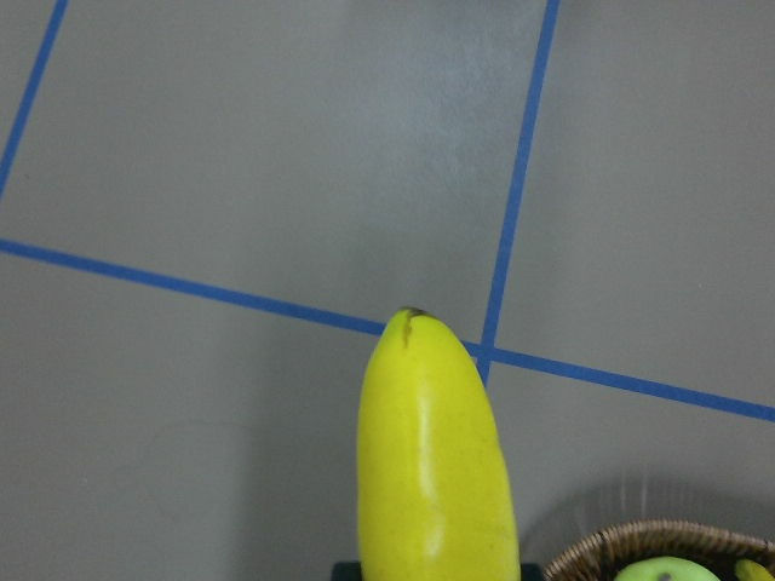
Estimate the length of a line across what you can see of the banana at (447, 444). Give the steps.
Physical size ≈ 4.0 cm
Edge pixels: (357, 444), (499, 444)
Apparent size = 499 - 357 = 142 px
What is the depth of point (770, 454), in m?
0.40
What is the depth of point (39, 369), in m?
0.42
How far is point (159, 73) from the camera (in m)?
0.46
